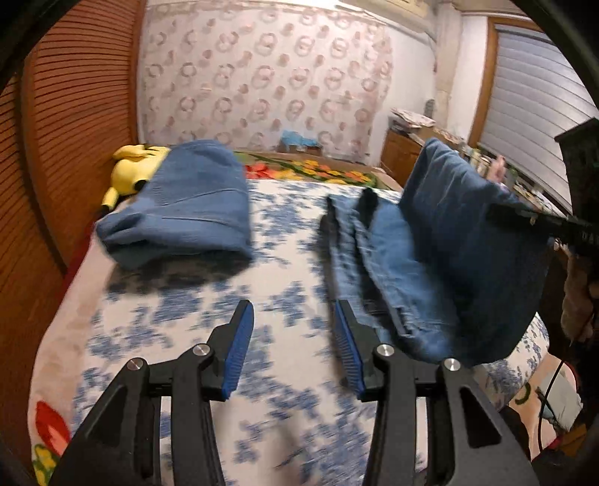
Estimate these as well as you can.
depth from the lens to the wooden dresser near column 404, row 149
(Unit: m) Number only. 1.818
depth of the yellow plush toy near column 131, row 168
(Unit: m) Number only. 0.687
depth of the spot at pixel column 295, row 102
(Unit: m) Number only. 1.718
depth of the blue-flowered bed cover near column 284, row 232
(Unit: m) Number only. 0.310
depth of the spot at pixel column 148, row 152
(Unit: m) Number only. 0.820
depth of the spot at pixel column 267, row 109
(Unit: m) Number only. 1.716
